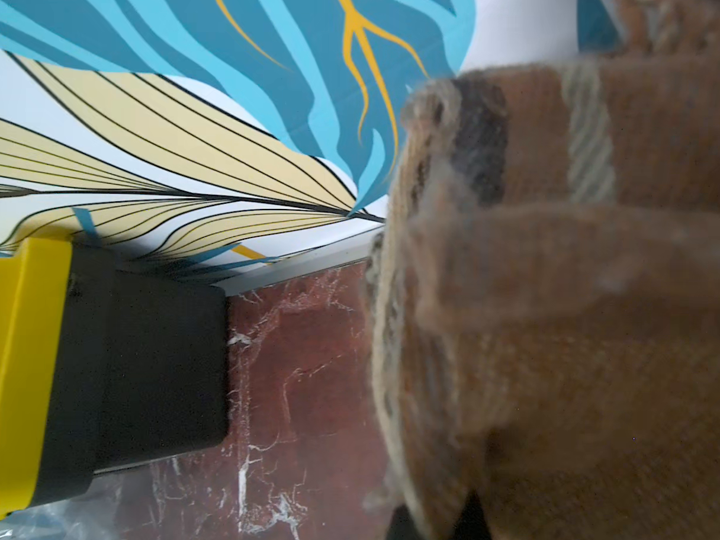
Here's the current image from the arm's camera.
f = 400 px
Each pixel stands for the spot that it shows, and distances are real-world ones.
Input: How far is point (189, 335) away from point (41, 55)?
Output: approx 26cm
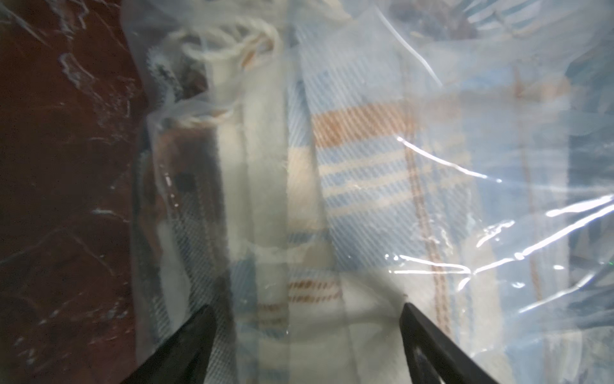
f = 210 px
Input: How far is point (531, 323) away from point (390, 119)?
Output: approx 11cm
